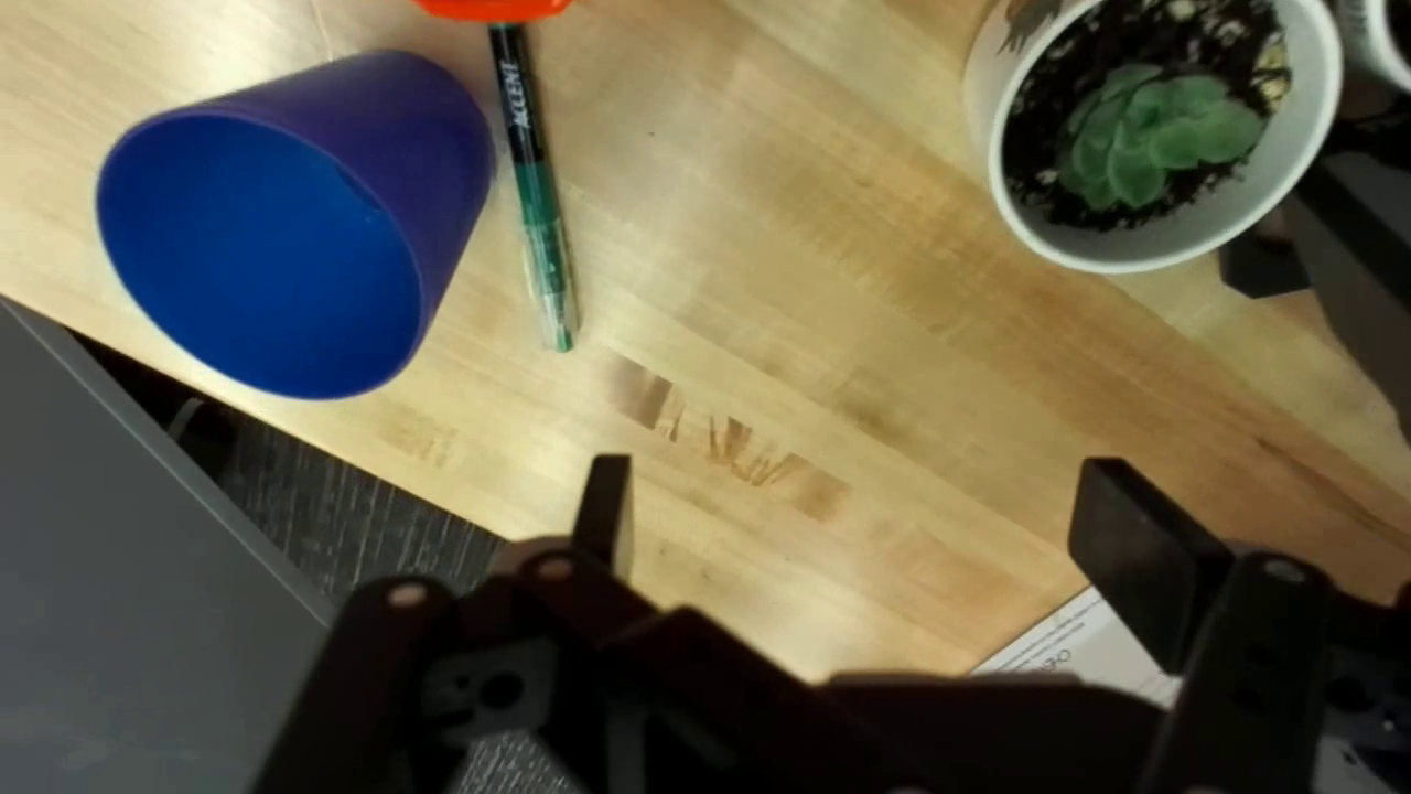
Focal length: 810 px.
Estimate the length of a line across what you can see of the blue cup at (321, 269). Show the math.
Physical size: about 8.1 cm
Edge pixels: (265, 82), (358, 393)
Size in pixels = sqrt((358 - 265)^2 + (393 - 82)^2) = 325 px
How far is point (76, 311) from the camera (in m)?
0.333
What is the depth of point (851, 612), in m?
0.403
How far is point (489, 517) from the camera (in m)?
0.386
